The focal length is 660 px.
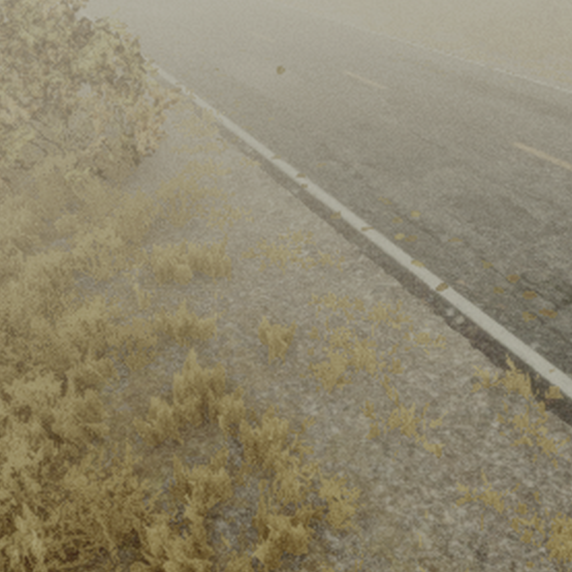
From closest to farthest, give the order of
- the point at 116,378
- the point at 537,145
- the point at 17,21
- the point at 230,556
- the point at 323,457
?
the point at 230,556 → the point at 323,457 → the point at 116,378 → the point at 17,21 → the point at 537,145

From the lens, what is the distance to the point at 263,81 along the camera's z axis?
44.9 feet

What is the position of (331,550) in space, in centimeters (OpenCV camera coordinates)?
(26, 166, 487)

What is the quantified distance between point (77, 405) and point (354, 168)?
574 cm

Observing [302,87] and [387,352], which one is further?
[302,87]

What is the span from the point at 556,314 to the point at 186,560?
427 cm

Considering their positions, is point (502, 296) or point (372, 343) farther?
point (502, 296)

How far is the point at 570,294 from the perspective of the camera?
7.21 m

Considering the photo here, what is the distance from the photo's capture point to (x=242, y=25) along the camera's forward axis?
742 inches

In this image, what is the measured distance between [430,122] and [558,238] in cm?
408

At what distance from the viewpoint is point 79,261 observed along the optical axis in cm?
749

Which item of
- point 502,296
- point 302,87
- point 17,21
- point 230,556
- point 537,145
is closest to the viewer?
point 230,556

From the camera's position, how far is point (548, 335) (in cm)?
667

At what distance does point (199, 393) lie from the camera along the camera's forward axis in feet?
18.9

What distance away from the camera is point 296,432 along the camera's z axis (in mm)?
5648

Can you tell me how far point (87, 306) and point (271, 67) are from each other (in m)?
9.75

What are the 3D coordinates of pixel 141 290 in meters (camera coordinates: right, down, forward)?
(-1.50, 0.01, 6.81)

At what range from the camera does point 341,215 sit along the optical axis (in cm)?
864

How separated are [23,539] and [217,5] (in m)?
21.2

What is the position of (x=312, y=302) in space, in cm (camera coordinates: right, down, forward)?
(25, 12, 720)

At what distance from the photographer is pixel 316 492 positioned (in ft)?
17.2

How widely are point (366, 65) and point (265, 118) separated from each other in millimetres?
4484

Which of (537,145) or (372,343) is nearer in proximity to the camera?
(372,343)
